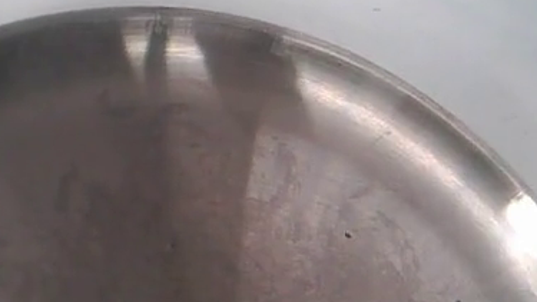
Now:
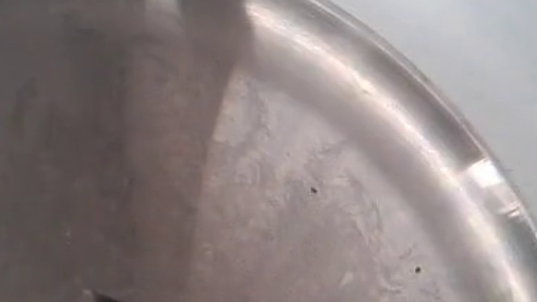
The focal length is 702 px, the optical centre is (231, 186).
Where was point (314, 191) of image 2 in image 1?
[348, 236]
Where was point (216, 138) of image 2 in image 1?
[250, 195]
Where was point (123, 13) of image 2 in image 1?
[152, 88]
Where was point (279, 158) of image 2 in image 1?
[312, 207]
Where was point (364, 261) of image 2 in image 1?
[403, 300]
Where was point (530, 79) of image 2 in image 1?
out of view
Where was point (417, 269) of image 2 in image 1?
out of view
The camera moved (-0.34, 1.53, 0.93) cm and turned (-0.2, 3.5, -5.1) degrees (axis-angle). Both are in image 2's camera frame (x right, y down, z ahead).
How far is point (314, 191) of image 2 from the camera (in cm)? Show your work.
In image 1: (348, 236)
Lens distortion: small
Without the rotation = (348, 236) rotated by (0.2, -3.5, 5.1) degrees = (300, 241)
Shift in y = 241 - 191 = 50 px
Pixels from centre = 241 - 186 = 55 px
Depth = (focal length · move down - pixels from centre · move ahead) / shift = (702 · 1.53 - 55 · 0.93) / 50 = (1074.06 - 51.15) / 50 = 1022.91 / 50 = 20.5 cm
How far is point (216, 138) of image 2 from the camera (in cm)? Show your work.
In image 1: (250, 195)
Lens distortion: small
Without the rotation = (250, 195) rotated by (0.2, -3.5, 5.1) degrees = (206, 192)
Shift in y = 192 - 138 = 54 px
Pixels from centre = 192 - 186 = 6 px
Depth = (focal length · move down - pixels from centre · move ahead) / shift = (702 · 1.53 - 6 · 0.93) / 54 = (1074.06 - 5.58) / 54 = 1068.48 / 54 = 19.8 cm
